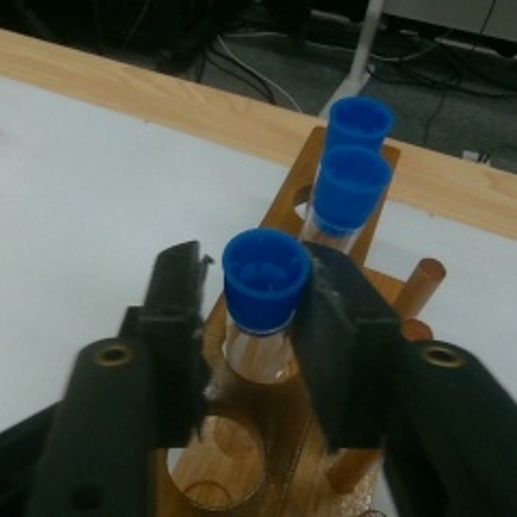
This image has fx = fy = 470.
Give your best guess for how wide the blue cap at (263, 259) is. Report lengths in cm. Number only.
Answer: 1.4
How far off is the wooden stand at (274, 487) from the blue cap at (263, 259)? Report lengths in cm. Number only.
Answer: 4.4
